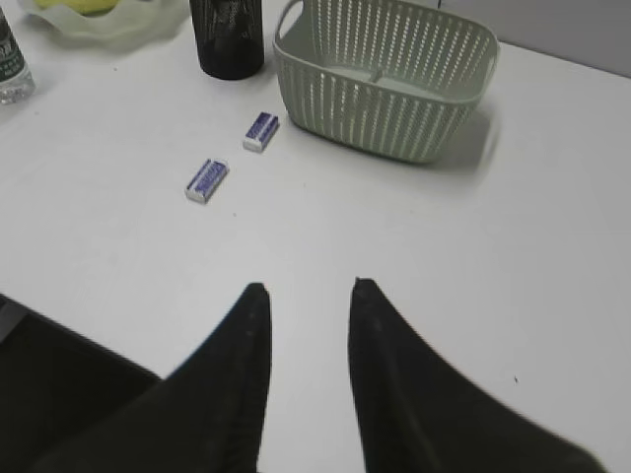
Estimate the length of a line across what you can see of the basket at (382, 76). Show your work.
True size: about 19.5 cm
Opposite edges: (273, 42), (477, 103)
Apparent size = sqrt((477 - 273)^2 + (103 - 42)^2) = 213 px
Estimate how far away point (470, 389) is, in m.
0.075
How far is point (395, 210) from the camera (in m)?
0.454
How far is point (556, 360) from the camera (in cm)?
37.3
